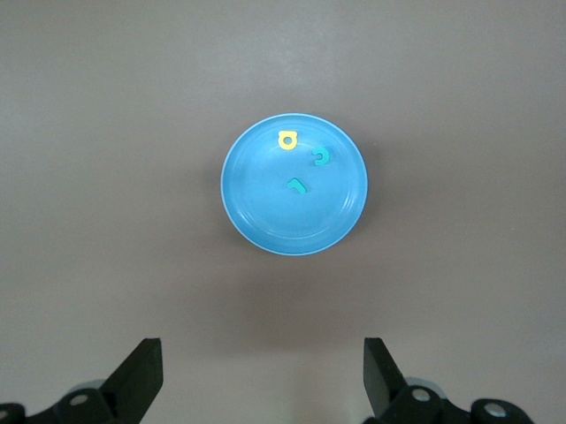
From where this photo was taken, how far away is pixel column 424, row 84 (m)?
0.44
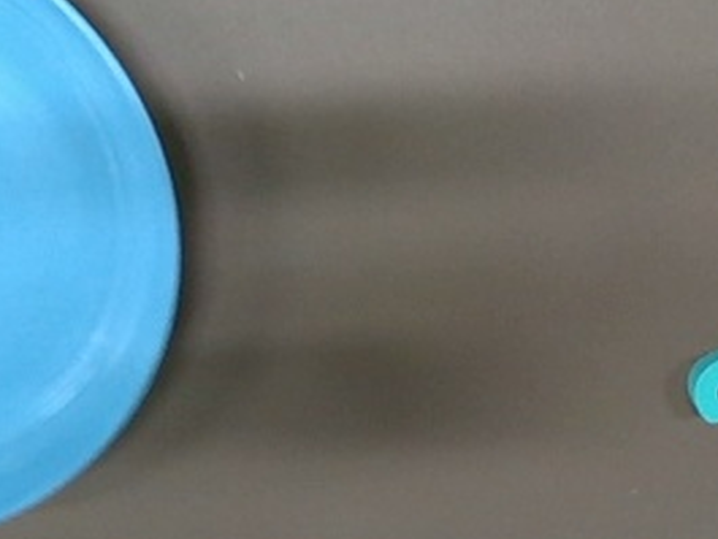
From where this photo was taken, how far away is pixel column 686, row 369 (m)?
0.36
